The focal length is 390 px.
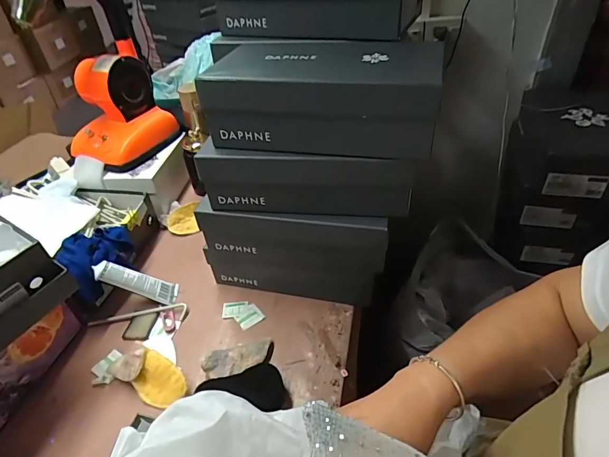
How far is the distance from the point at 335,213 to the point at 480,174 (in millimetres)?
665

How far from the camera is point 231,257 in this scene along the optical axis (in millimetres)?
665

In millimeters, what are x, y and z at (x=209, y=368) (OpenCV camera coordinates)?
(-144, 212, 591)

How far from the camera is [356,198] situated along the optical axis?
1.757 feet

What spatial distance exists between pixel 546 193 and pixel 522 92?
1.160 feet

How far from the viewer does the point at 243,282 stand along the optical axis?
2.366 feet

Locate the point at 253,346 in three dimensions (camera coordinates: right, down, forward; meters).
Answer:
(-0.081, 0.185, 0.613)

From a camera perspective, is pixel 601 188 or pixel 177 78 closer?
pixel 601 188

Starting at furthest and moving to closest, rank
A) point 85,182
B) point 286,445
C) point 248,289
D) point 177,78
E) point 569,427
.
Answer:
point 177,78
point 85,182
point 248,289
point 286,445
point 569,427

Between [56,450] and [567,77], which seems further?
[567,77]

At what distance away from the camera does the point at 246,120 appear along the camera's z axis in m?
0.51

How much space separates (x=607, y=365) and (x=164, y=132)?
2.975 ft

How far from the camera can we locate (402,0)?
0.55 metres

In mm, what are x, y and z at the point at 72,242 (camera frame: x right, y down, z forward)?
(-406, 24, 683)

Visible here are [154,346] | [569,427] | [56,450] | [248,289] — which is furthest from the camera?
[248,289]

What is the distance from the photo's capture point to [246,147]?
1.739ft

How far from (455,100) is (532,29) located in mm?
314

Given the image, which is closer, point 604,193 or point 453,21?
point 604,193

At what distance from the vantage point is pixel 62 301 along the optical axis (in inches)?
24.46

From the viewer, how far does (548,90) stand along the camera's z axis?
941 mm

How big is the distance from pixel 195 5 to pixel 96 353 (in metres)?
0.95

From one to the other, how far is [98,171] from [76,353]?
38.9 centimetres

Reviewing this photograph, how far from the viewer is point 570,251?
84.0 centimetres
